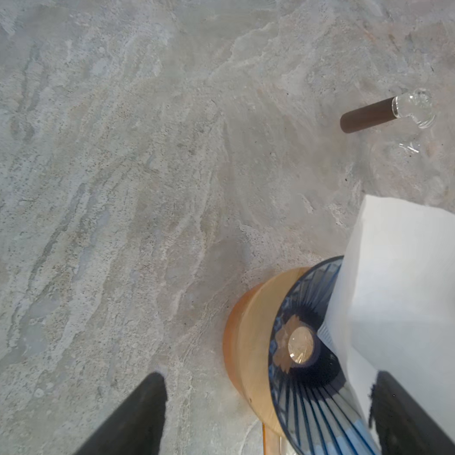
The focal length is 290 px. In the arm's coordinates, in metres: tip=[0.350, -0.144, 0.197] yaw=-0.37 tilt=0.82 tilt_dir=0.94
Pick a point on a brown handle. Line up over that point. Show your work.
Brown handle: at (373, 114)
Where the gripper would land: (210, 346)
Gap right in the picture ≈ 0.148 m
Gap up in the picture ≈ 0.212 m
Picture right, in the arm's axes = (cos(yaw), sin(yaw)) = (cos(-0.37), sin(-0.37)) = (0.932, -0.362)
Picture up, in the arm's axes = (-sin(yaw), cos(yaw)) = (0.362, 0.932)
Move = gap right · picture right + gap up · picture up = 0.148 · (0.932, -0.362) + 0.212 · (0.362, 0.932) = (0.215, 0.144) m
Target = tip + move = (0.350, -0.144) + (0.215, 0.144) = (0.565, 0.000) m
Length of the move = √(0.215² + 0.144²) = 0.259 m
Lined up before moving (within 0.02 m)? 0.259 ≥ 0.02, so no
